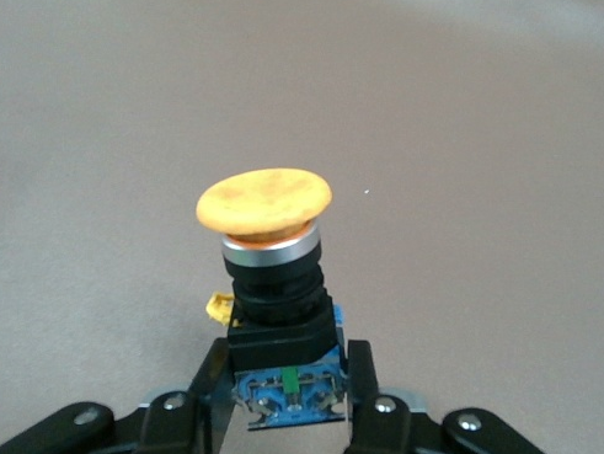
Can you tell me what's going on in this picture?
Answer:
A black two-fingered gripper is holding a push button with a rounded yellow-orange cap and a blue base above a plain greyish surface.
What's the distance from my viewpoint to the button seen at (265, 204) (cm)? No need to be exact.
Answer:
Approximately 13 cm.
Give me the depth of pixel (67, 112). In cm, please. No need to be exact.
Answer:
It's roughly 35 cm from the lens.
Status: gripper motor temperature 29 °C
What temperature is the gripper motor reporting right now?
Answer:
The gripper motor is reporting 29 °C.
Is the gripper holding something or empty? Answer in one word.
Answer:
Holding
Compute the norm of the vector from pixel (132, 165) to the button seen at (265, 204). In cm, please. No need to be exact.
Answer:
Around 22 cm, point to point.
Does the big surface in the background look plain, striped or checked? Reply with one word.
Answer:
Plain
